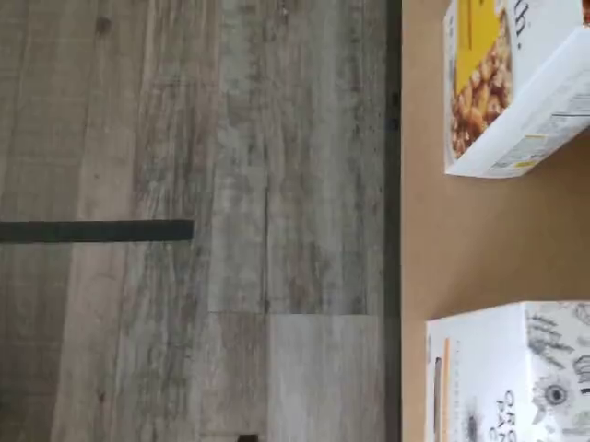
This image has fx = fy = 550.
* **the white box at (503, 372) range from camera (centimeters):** 23.7
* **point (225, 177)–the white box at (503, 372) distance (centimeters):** 31.8
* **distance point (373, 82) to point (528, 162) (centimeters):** 18.5
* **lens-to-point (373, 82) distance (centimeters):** 51.6
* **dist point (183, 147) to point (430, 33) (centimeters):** 23.0
